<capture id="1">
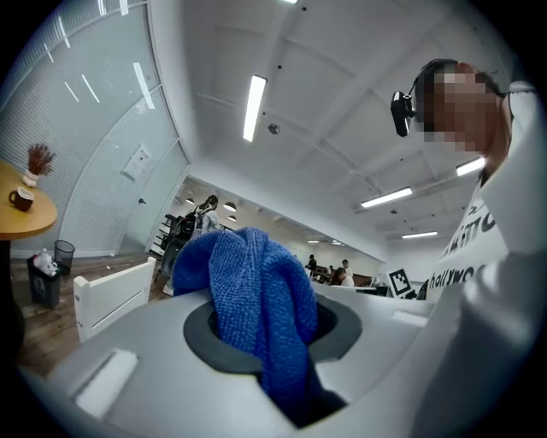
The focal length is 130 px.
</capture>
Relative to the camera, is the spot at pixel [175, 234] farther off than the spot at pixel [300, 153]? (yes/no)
No
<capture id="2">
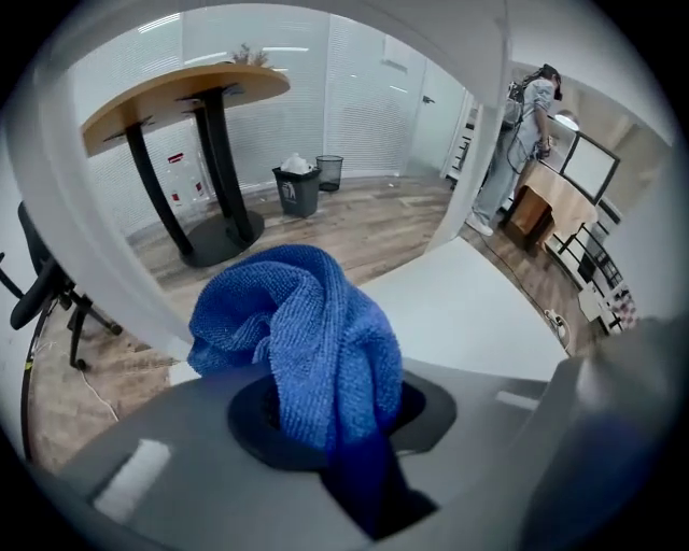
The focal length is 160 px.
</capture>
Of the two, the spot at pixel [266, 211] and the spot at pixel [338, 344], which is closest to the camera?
The spot at pixel [338, 344] is closer to the camera.
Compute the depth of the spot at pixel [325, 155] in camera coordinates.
That's 1.22 m.
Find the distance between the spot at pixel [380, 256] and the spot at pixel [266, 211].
About 0.85 m, straight-line.
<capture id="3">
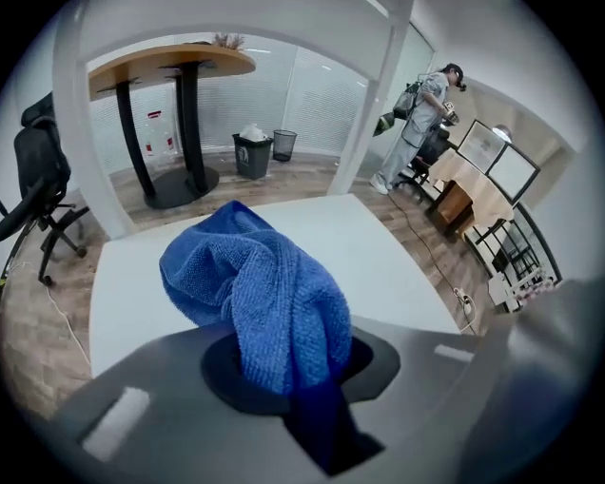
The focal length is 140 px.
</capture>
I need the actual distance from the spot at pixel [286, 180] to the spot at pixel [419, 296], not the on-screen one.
I get 1.12 m.
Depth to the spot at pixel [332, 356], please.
That's 0.07 m.
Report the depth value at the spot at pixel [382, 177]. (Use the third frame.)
Somewhere near 1.34 m.
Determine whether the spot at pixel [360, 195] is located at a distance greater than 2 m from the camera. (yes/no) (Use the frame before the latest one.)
No
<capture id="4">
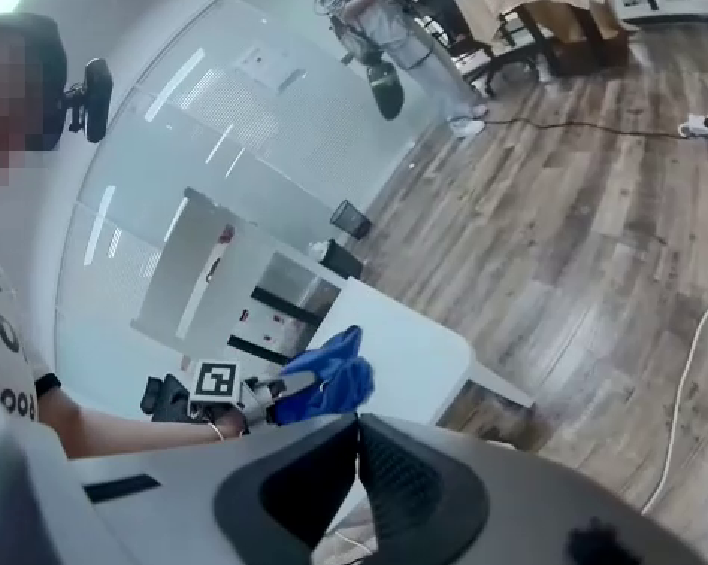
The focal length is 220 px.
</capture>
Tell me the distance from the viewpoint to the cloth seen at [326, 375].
Around 0.36 m.
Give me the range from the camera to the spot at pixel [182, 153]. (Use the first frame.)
About 2.30 m from the camera.
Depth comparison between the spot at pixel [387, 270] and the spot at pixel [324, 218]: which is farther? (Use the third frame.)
The spot at pixel [324, 218] is farther.
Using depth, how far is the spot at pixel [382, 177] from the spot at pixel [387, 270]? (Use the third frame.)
Around 1.57 m.
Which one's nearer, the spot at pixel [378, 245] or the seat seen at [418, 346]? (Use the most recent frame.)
Pretty sure it's the seat seen at [418, 346].
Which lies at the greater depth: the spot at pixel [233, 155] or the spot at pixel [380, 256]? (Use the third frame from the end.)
The spot at pixel [233, 155] is further away.
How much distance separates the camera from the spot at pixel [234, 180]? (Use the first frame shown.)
The spot at pixel [234, 180] sits about 3.18 m away.
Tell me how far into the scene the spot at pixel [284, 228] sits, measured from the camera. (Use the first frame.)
The spot at pixel [284, 228] sits about 5.12 m away.
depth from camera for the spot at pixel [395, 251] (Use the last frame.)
1.31 m from the camera.
